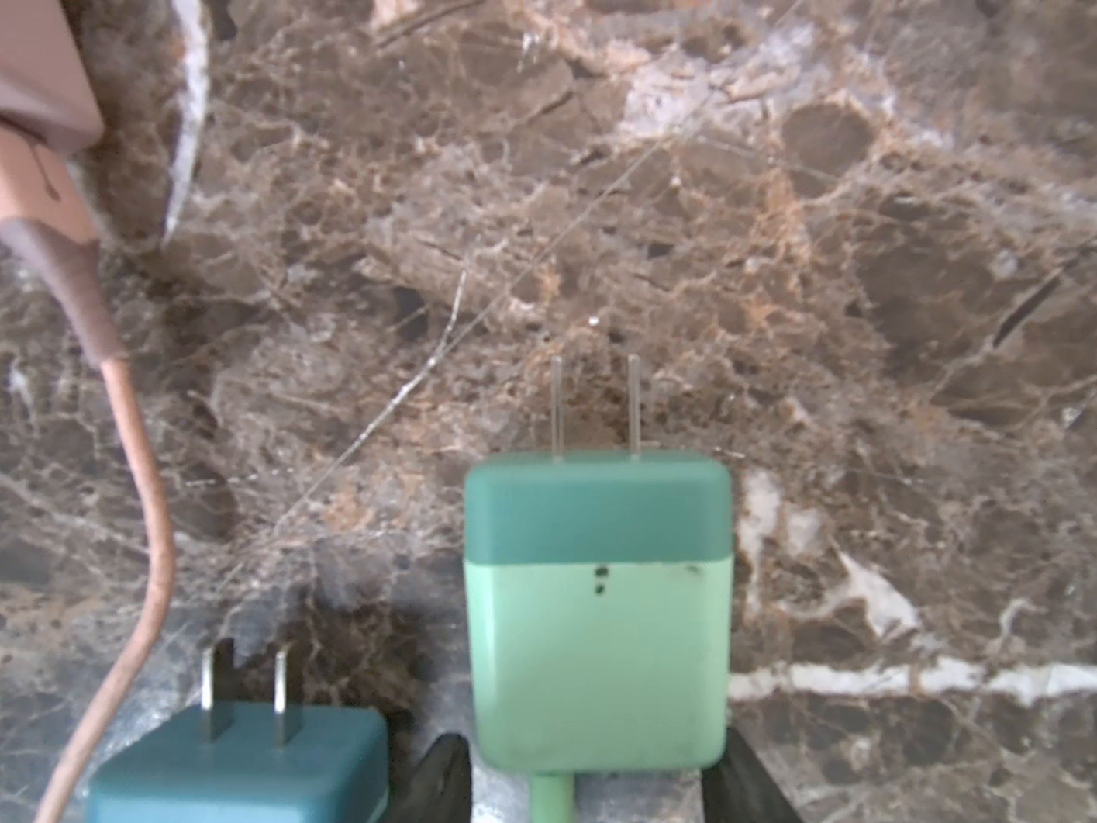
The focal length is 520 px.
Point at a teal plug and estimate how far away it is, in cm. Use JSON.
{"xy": [233, 809], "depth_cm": 8.2}
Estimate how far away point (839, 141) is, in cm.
9.8
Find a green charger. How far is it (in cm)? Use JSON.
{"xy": [595, 534], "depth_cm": 7.5}
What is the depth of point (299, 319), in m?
0.101
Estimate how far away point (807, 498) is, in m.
0.103
